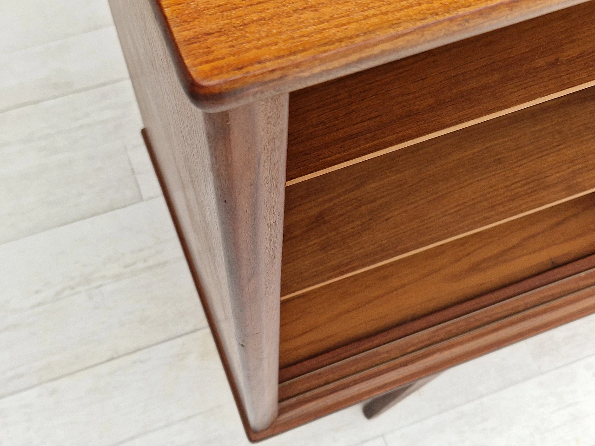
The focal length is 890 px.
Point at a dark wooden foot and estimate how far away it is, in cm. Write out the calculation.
Position in the image: (393, 397)
Endpoints: (363, 414), (439, 373)
Size in pixels = √((439 − 363)² + (414 − 373)²) = 86 px
Physical size ≈ 10.0 cm
Depth = focal length × physical size ÷ size in pixels = 890 × 10.0 ÷ 86 = 103.5 cm
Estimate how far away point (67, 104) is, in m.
1.25
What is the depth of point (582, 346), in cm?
118.2
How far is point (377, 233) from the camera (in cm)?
77.1
